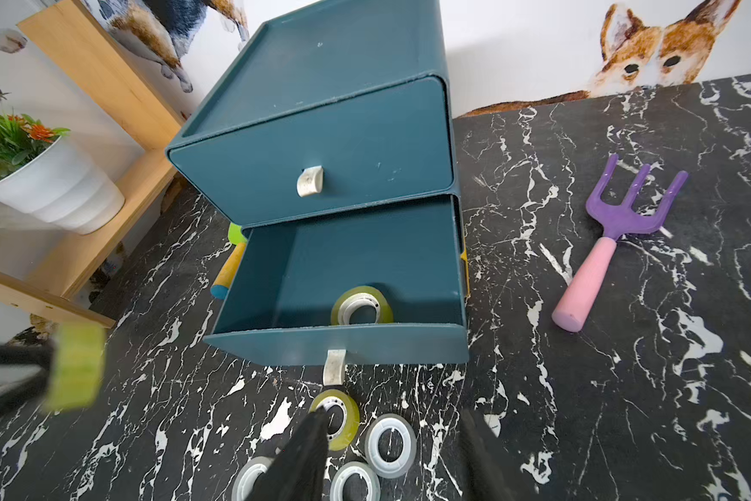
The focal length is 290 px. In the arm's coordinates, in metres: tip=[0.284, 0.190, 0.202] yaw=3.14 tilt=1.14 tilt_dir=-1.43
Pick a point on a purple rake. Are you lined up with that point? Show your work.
Purple rake: at (617, 223)
Going straight down, the gripper lands at: (459, 470)
Gap right in the image ≈ 0.196 m
Gap up in the image ≈ 0.201 m
Image right, in the arm's axes = (cos(yaw), sin(yaw)) = (cos(3.14), sin(3.14)) = (-1.000, 0.002)
Image up, in the arm's axes = (-sin(yaw), cos(yaw)) = (-0.002, -1.000)
Move = gap right × image right + gap up × image up = 0.196 × (-1.000, 0.002) + 0.201 × (-0.002, -1.000) = (-0.196, -0.201) m
Goal = tip + move = (0.284, 0.190) + (-0.196, -0.201) = (0.088, -0.011) m
Length of the move = √((-0.196)² + (-0.201)²) = 0.281 m
Lined up (within 0.02 m)? 0.281 ≥ 0.02, so no
